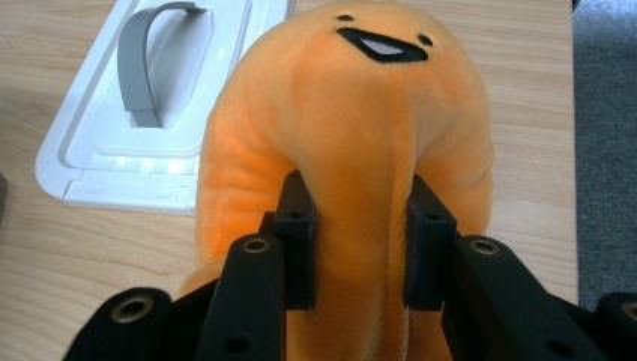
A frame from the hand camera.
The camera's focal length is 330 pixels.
How far is the grey handle seen at (x=138, y=68) to the spot at (x=319, y=60)? Reply in plain English. -> roughly 0.190 meters
At what distance from the camera does the spot at (x=238, y=215) appear? Reply in plain English. -> Looks like 0.110 meters.
distance camera the grey handle seen at (x=138, y=68)
Reply in plain English. -> The camera is 0.222 meters from the grey handle seen at (x=138, y=68).
i need the depth for the spot at (x=319, y=60)
Reply in plain English. -> I'd say 0.085 meters.
Is the spot at (x=78, y=262) farther from the camera than the spot at (x=627, y=139)? Yes or no? -> no
how far away is the spot at (x=200, y=303) from the camera in this shot
Reply in plain English. -> 0.066 meters from the camera.
The spot at (x=519, y=110) is how far from the camera? Reply in plain English. -> Roughly 0.217 meters.
What's the range from the camera to the spot at (x=496, y=124)? Reply in plain English. -> Estimated at 0.215 meters.
